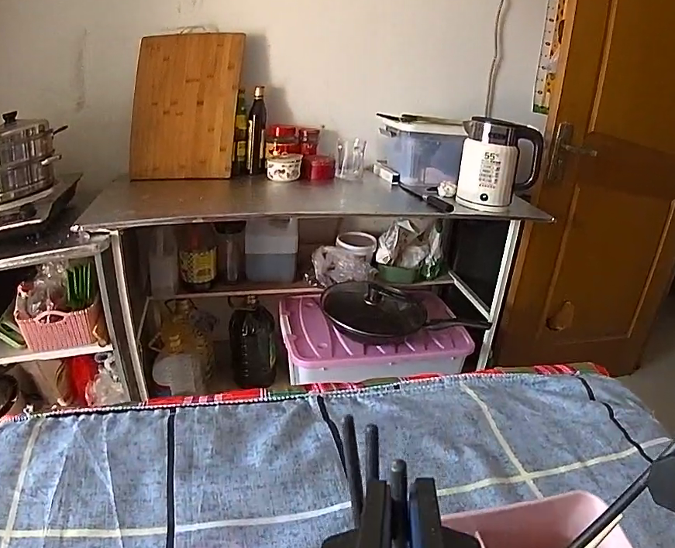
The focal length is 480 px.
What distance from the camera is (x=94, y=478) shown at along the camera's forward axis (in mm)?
368

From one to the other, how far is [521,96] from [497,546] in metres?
1.634

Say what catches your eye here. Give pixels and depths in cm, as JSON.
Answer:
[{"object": "blue-checked worktop", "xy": [109, 535], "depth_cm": 31.8}]

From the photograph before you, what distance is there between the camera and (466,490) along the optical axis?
0.383 meters

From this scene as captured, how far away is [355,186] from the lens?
4.370 feet

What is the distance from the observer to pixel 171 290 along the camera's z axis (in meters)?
1.371

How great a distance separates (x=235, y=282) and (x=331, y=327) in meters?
0.330

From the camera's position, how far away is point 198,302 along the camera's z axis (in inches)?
57.09

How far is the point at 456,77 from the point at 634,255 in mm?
883

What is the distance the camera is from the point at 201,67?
4.094 ft

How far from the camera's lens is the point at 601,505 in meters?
0.209

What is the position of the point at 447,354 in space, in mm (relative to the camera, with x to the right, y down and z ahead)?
(305, 222, 1289)

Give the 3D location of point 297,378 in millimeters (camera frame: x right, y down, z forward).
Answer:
(-112, 286, 1301)

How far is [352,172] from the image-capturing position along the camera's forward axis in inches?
54.98

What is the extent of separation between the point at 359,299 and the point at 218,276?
43.9cm

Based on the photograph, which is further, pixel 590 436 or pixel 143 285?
pixel 143 285

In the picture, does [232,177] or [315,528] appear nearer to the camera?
[315,528]

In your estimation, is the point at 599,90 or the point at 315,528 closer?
the point at 315,528
